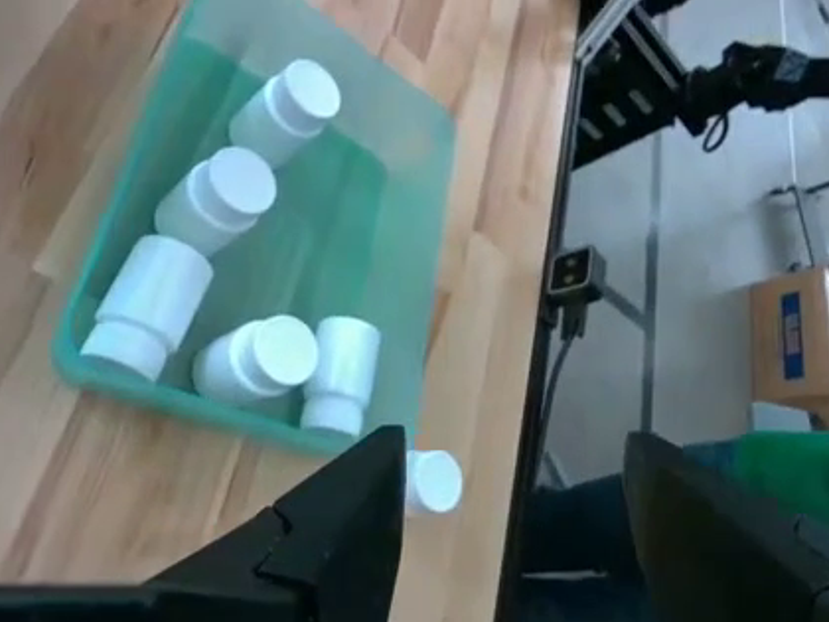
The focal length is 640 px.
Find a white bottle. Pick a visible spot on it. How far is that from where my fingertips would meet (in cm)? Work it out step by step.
Where the fingertips would meet: at (525, 465), depth ~ 11.0 cm
White bottle: at (289, 111), depth ~ 36.4 cm
Ahead = object depth - fingertip depth = 36.4 - 11.0 = 25.4 cm
Right of the fingertips ~ -11.1 cm
Down from the fingertips ~ -15.7 cm
Total distance = sqrt(ahead**2 + right**2 + down**2) = sqrt(25.4**2 + (-11.1)**2 + (-15.7)**2) = 31.9 cm
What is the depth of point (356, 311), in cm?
44.6
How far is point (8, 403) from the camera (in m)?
0.291
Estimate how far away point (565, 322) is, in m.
0.585
